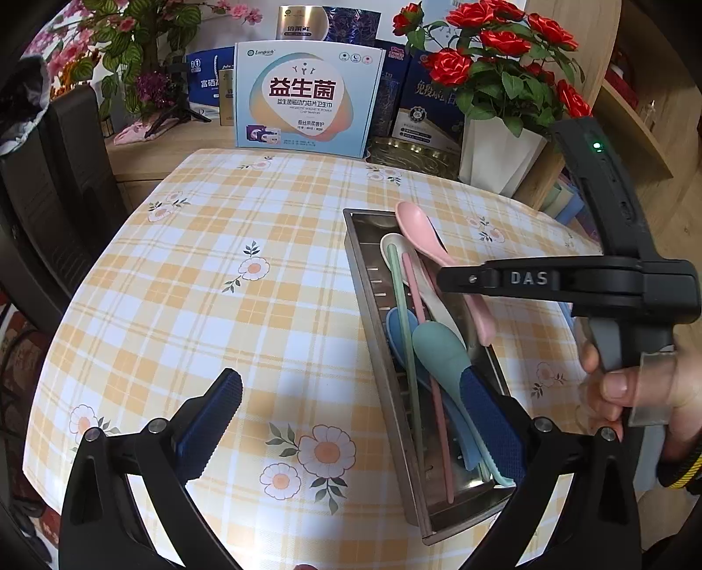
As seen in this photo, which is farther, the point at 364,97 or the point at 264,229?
the point at 364,97

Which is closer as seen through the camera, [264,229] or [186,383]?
[186,383]

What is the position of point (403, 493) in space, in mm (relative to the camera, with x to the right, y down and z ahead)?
(37, 139, 144)

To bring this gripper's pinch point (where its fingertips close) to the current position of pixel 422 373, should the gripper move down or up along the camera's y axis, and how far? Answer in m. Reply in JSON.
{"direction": "down", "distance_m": 0.027}

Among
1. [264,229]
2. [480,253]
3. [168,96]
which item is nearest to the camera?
[264,229]

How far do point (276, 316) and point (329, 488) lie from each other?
0.479 ft

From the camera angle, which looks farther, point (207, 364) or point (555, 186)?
point (555, 186)

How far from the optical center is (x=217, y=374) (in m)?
0.19

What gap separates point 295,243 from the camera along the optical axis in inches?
11.27

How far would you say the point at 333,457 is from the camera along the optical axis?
16.2 cm

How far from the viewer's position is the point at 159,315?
0.670ft

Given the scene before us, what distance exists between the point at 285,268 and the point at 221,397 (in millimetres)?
184

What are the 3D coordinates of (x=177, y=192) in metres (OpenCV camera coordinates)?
(-0.252, -0.145, 0.318)

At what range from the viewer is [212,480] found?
136 mm

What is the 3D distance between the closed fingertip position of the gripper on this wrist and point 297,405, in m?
0.08

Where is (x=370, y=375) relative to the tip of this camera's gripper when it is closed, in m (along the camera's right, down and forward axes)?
(0.017, 0.032, 0.076)

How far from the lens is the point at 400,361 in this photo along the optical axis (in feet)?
0.64

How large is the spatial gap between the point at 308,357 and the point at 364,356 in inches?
1.80

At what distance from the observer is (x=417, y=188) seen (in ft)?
1.35

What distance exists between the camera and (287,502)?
137 mm

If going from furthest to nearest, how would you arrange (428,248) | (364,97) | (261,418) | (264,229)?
(364,97) → (264,229) → (428,248) → (261,418)

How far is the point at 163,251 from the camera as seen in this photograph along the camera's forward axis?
9.82 inches

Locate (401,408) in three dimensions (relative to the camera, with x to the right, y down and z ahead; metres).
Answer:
(0.032, 0.072, 0.153)

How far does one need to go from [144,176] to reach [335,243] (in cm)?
47.9

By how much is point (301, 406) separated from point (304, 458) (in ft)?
0.13

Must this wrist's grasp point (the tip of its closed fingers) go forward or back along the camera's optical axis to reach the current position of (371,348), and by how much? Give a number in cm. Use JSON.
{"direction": "forward", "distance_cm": 7.9}

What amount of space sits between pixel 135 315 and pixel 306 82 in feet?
1.50
